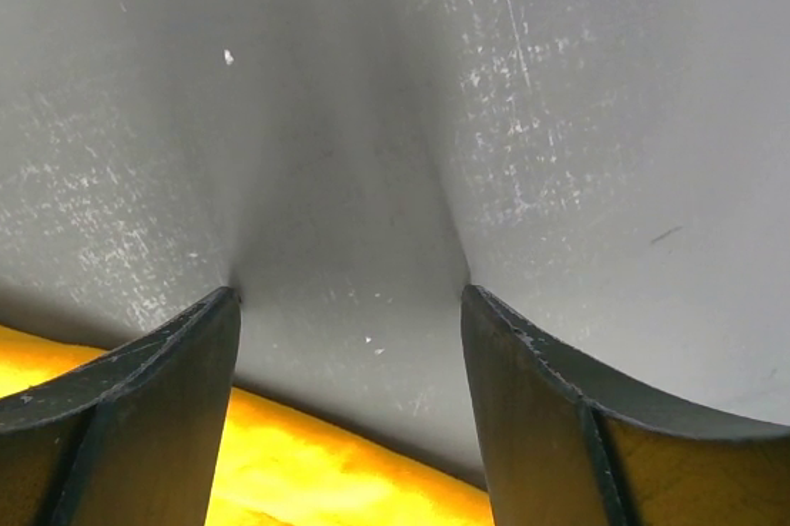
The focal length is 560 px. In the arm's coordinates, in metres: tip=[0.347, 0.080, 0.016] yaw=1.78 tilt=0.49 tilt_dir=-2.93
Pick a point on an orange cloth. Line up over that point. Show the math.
Orange cloth: at (308, 491)
Where the gripper would land: (349, 291)
Gap right in the picture ≈ -0.011 m
Gap up in the picture ≈ -0.062 m
Picture right, in the arm's axes = (cos(yaw), sin(yaw)) = (cos(1.78), sin(1.78)) = (-0.208, 0.978)
Picture up, in the arm's axes = (-sin(yaw), cos(yaw)) = (-0.978, -0.208)
Move = gap right × picture right + gap up × picture up = -0.011 × (-0.208, 0.978) + (-0.062) × (-0.978, -0.208) = (0.063, 0.002) m
New position = tip + move = (0.347, 0.080) + (0.063, 0.002) = (0.410, 0.082) m
Length of the move = √(0.063² + 0.002²) = 0.063 m
Already lined up (within 0.02 m)? 0.063 ≥ 0.02, so no
